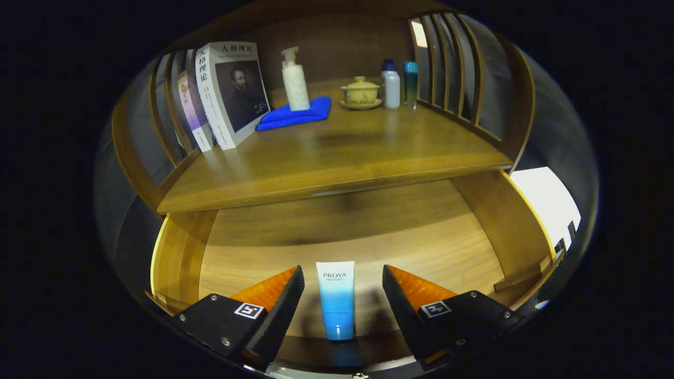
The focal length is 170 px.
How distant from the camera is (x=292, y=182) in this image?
0.509 feet

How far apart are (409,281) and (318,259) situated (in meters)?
0.14

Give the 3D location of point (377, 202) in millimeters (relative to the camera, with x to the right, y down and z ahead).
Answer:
(57, 12, 274)

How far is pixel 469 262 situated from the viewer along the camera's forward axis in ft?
0.59

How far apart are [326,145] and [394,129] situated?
4.25 inches

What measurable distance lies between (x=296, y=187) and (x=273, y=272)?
14.9 centimetres

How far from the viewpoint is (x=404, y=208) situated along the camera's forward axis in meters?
0.26

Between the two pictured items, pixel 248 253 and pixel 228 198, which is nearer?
pixel 228 198

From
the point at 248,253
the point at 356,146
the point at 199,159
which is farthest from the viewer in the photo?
the point at 199,159

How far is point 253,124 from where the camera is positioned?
0.934ft

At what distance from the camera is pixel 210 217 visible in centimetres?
26.5

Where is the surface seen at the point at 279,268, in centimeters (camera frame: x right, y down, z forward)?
(-8.4, 11.3, 20.6)

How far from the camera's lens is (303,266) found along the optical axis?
0.686ft

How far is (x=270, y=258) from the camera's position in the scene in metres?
0.22

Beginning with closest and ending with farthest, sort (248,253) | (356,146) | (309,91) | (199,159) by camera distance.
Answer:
(356,146) → (248,253) → (199,159) → (309,91)

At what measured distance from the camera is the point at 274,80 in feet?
1.03

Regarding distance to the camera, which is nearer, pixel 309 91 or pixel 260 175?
pixel 260 175

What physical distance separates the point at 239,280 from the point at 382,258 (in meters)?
0.21

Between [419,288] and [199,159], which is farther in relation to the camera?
[199,159]

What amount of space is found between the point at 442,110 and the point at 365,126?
0.20m

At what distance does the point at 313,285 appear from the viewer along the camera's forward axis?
0.19 metres

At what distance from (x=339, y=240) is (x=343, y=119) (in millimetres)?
231

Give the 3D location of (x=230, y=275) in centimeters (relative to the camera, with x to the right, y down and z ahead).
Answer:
(-16.8, 13.8, 19.5)
